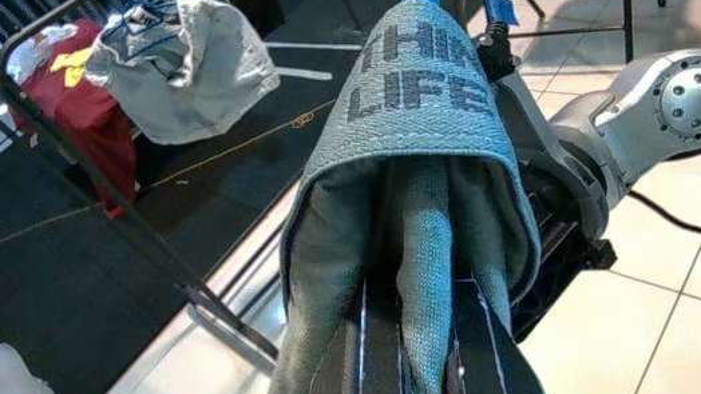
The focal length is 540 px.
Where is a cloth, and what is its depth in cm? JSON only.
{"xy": [183, 78], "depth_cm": 107.7}
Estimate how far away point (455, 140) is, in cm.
8.9
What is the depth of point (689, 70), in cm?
31.4
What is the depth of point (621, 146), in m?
0.321
